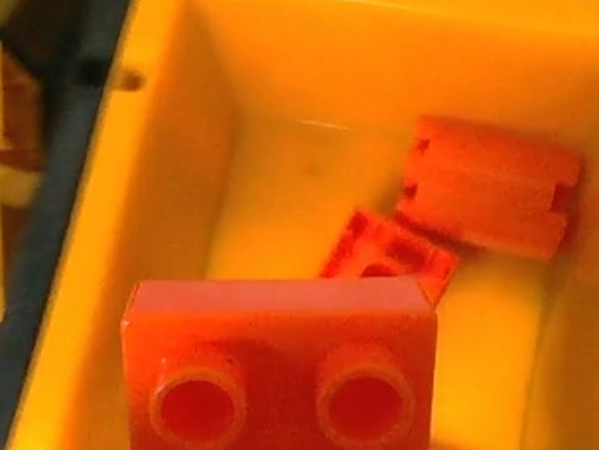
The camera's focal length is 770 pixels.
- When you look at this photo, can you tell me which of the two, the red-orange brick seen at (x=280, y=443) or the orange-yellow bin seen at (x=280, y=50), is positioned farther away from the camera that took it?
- The orange-yellow bin is deeper.
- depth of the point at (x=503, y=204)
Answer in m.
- The depth is 0.201 m.
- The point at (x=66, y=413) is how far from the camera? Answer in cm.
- About 15.0 cm from the camera.
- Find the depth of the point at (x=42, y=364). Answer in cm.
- About 15.2 cm.
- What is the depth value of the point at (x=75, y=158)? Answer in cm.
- 16.3 cm, roughly.
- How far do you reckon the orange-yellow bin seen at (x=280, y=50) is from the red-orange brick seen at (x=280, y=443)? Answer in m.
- About 0.130 m apart.
